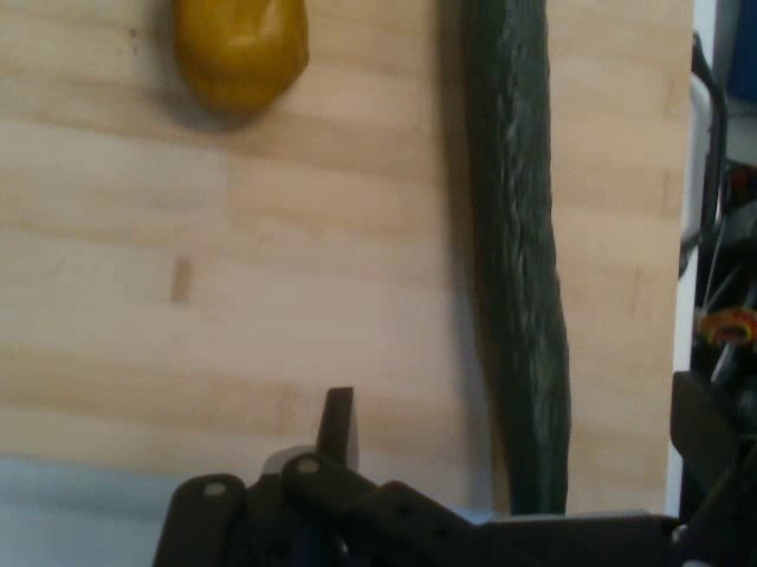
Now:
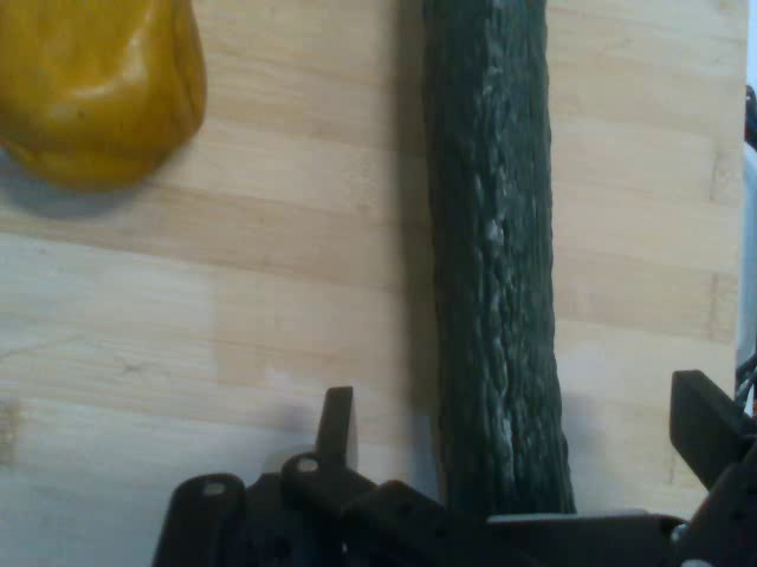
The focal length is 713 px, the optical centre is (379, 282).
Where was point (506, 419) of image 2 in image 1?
[520, 257]
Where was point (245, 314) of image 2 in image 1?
[337, 200]
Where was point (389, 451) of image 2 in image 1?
[438, 293]
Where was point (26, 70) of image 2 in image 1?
[208, 27]
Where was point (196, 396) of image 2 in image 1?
[306, 255]
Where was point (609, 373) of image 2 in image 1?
[591, 240]
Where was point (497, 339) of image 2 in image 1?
[514, 206]
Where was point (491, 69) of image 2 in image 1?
[508, 19]
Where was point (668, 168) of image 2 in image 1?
[635, 94]
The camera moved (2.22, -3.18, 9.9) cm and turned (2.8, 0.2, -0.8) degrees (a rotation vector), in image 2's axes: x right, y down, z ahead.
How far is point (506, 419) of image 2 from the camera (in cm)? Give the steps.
Same point in image 1: (520, 257)
Lens distortion: small
Corrected for the turn = (520, 257) rotated by (-2.8, -0.2, 0.8) degrees = (517, 294)
Parallax in y = 294 - 419 = -125 px
Pixels from centre = 294 - 282 = 12 px
Depth = (focal length * move down - pixels from centre * move ahead) / parallax = (713 * (-3.18) - 12 * 9.9) / (-125) = (-2267.34 - 118.8) / (-125) = -2386.14 / (-125) = 19.1 cm
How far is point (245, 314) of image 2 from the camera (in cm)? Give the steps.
Same point in image 1: (337, 200)
Lens distortion: small
Corrected for the turn = (337, 200) rotated by (-2.8, -0.2, 0.8) degrees = (336, 235)
Parallax in x = 336 - 245 = 91 px
Pixels from centre = 336 - 379 = -43 px
Depth = (focal length * move right - pixels from centre * move ahead) / parallax = (713 * 2.22 - (-43) * 9.9) / 91 = (1582.86 - (-425.7)) / 91 = 2008.56 / 91 = 22.1 cm
